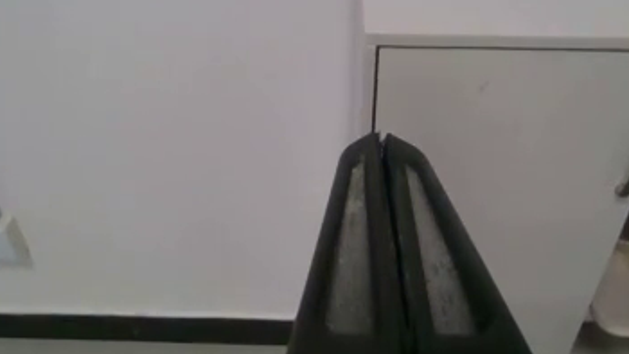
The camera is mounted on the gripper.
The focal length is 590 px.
(1) Estimate depth: the handled door panel @ 534,191. Report lengths in inches.
Solution: Approx. 19.8 in.
(2) Which lies at the greater depth: the spot at 11,324 or the spot at 527,81?
Solution: The spot at 11,324.
(3) How far into the scene is the spot at 2,300, counting from the camera in inches?
Solution: Approx. 41.6 in.
(4) Tell me how far into the scene the spot at 310,151 sits, measured from the camera. Report lengths in inches.
Solution: Approx. 32.5 in.
(5) Please verify whether the lens is less than 10 in from the spot at 135,85.
Solution: No.
(6) Find the distance between the spot at 168,61 and the camera. Report lengths in inches.
Solution: Approx. 29.4 in.
(7) How far does the spot at 340,137 lie from the point of view of this shot in inches?
Solution: Approx. 31.5 in.
